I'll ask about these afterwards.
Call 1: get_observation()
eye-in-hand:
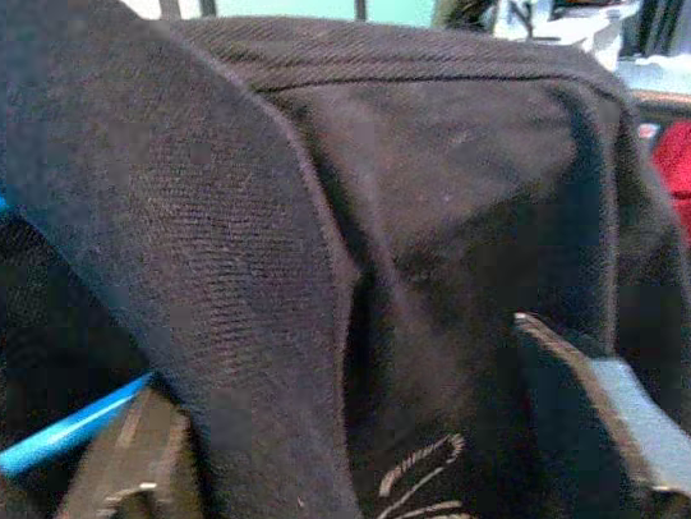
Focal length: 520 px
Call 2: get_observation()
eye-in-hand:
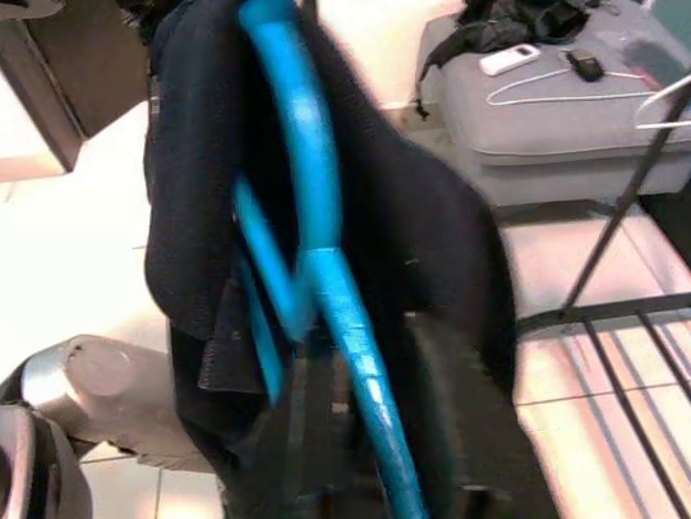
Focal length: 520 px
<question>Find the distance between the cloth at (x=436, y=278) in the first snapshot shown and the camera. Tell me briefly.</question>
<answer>Depth: 5 in.</answer>
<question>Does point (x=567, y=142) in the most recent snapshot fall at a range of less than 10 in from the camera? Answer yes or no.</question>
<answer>No.</answer>
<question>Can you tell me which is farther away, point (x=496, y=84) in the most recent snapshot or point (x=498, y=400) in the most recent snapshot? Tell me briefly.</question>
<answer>Point (x=496, y=84) in the most recent snapshot is farther.</answer>
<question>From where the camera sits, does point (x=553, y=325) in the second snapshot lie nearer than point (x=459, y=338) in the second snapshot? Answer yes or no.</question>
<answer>No.</answer>
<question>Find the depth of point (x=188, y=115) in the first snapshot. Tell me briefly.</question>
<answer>Around 3 in.</answer>
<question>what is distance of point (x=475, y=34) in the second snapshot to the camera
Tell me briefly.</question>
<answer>It's about 44 in away.</answer>
